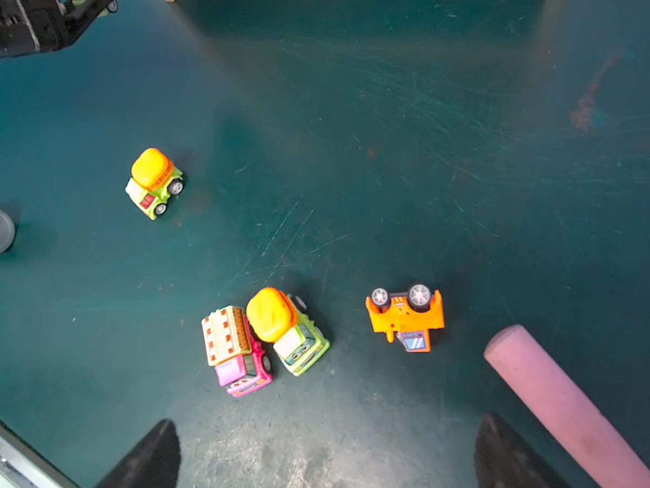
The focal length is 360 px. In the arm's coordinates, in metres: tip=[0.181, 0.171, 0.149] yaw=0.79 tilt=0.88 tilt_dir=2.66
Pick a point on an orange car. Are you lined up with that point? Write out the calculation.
Orange car: pixel (410, 313)
Where the gripper would land if it went straight down: (392, 401)
Gap right in the picture ~ 0.017 m
Gap up in the picture ~ 0.045 m
Picture right, in the arm's axes = (cos(yaw), sin(yaw)) = (cos(0.79), sin(0.79)) = (0.704, 0.710)
Picture up, in the arm's axes = (-sin(yaw), cos(yaw)) = (-0.710, 0.704)
Move = gap right * picture right + gap up * picture up = 0.017 * (0.704, 0.710) + 0.045 * (-0.710, 0.704) = (-0.020, 0.044) m
Goal = tip + move = (0.181, 0.171) + (-0.020, 0.044) = (0.161, 0.215) m
Distance to move = sqrt((-0.020)**2 + 0.044**2) = 0.048 m
Lined up (within 0.02 m)? 0.048 >= 0.02, so no
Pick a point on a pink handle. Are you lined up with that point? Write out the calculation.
Pink handle: pixel (550, 393)
Where the gripper would land if it went straight down: (392, 401)
Gap right in the picture ~ 0.079 m
Gap up in the picture ~ 0.005 m
Picture right, in the arm's axes = (cos(yaw), sin(yaw)) = (cos(0.79), sin(0.79)) = (0.704, 0.710)
Picture up, in the arm's axes = (-sin(yaw), cos(yaw)) = (-0.710, 0.704)
Move = gap right * picture right + gap up * picture up = 0.079 * (0.704, 0.710) + 0.005 * (-0.710, 0.704) = (0.052, 0.060) m
Goal = tip + move = (0.181, 0.171) + (0.052, 0.060) = (0.233, 0.231) m
Distance to move = sqrt(0.052**2 + 0.060**2) = 0.079 m
Lined up (within 0.02 m)? 0.079 >= 0.02, so no
